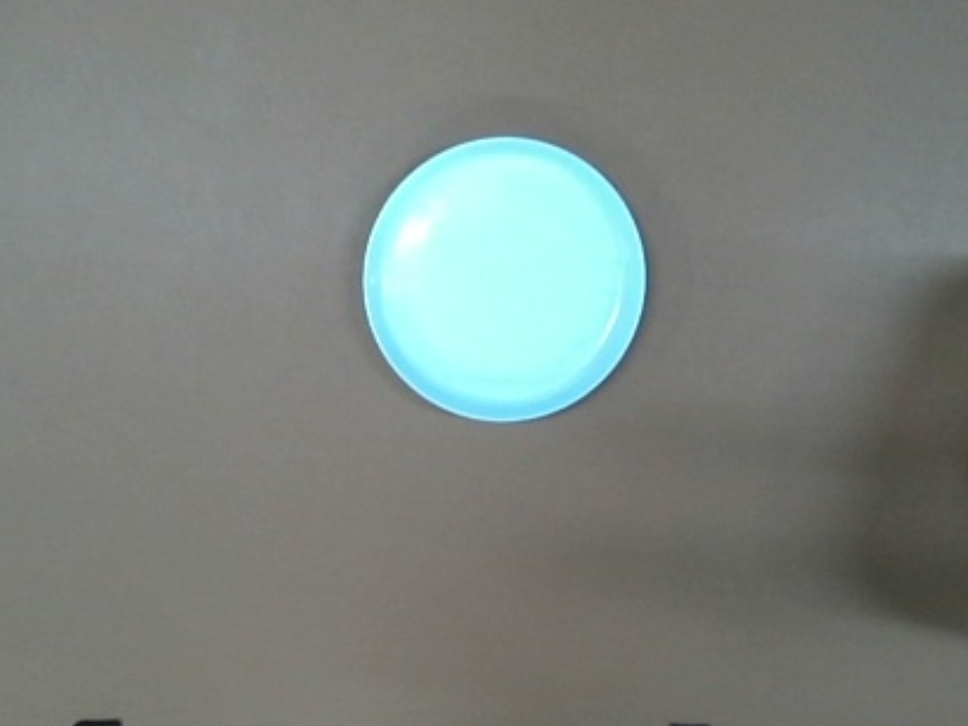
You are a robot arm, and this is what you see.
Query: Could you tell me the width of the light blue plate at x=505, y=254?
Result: The real width of the light blue plate at x=505, y=254 is roughly 0.185 meters.
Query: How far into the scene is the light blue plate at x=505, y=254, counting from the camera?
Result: Looking through the camera, the light blue plate at x=505, y=254 is about 0.609 meters away.
